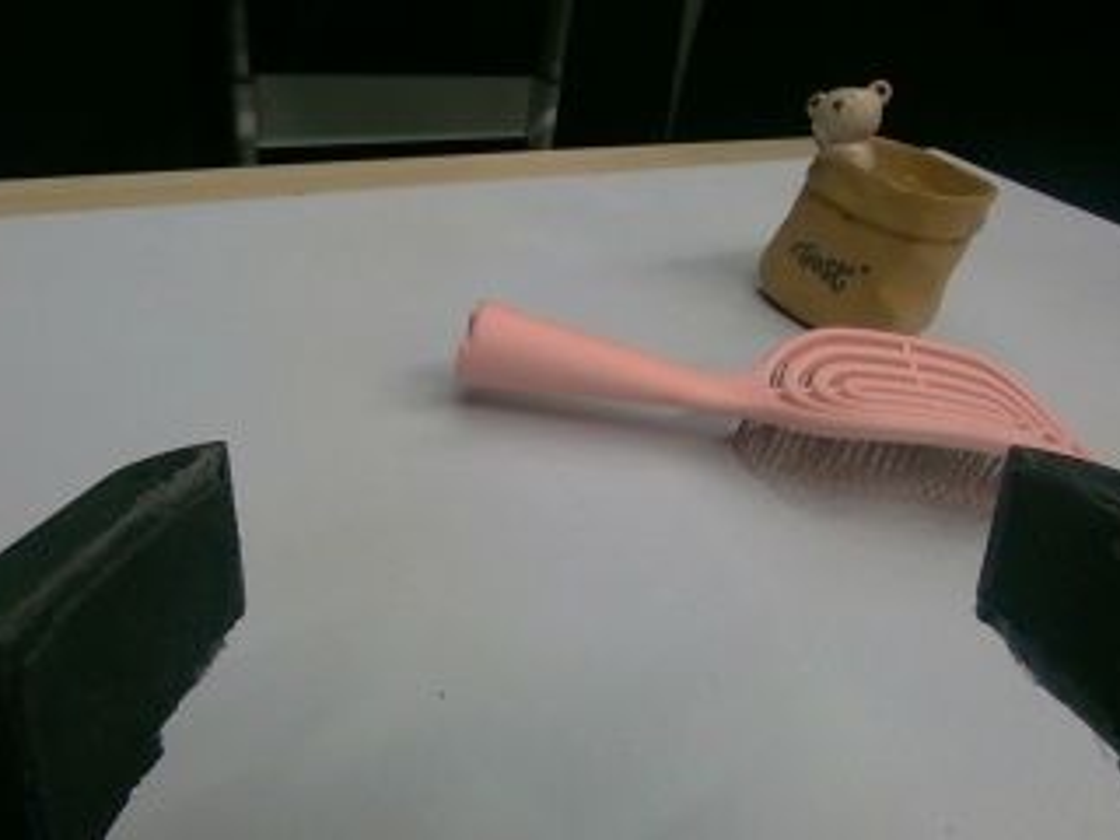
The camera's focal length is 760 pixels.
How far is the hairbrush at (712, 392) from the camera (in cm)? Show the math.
Actual size ≈ 21.5 cm
Endpoints: (455, 362), (1071, 434)
Size in pixels = √((1071 − 455)² + (434 − 362)²) = 620 px
Depth = focal length × actual size / size in pixels = 760 × 21.5 / 620 = 26.4 cm
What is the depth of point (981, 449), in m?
0.24
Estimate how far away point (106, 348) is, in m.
0.26
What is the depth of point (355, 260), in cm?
34.3
